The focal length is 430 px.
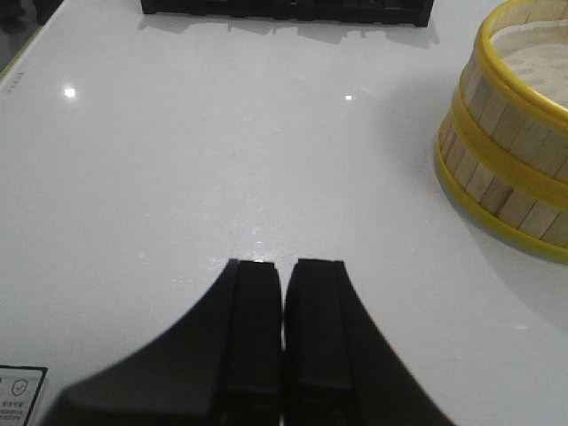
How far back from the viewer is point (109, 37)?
58.4 cm

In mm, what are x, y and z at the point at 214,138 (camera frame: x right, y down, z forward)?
(-74, -57, 455)

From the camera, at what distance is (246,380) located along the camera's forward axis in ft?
0.243

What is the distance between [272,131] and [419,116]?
0.166m

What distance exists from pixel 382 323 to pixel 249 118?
0.261 m

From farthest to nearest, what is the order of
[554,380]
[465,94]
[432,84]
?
[432,84] → [465,94] → [554,380]

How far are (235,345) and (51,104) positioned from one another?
1.615 feet

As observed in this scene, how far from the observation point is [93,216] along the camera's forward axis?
38.4 cm

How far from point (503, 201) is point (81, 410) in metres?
0.366

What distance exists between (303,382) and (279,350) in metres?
0.010

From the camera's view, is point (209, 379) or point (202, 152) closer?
point (209, 379)

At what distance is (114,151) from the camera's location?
1.441 ft

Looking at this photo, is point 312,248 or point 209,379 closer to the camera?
point 209,379

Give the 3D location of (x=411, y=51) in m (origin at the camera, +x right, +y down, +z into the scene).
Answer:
(0.168, -0.187, 0.579)

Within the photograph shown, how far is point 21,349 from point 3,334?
0.77 inches

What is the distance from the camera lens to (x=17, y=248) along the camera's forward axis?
360mm

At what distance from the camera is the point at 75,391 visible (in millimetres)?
65

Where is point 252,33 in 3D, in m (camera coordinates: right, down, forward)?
(-0.044, -0.220, 0.602)

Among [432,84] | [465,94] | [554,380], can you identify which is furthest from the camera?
[432,84]

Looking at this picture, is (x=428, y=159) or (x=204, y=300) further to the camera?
(x=428, y=159)

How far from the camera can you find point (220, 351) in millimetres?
77

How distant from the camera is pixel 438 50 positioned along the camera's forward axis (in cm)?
58.5

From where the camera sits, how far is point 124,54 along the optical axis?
557 mm
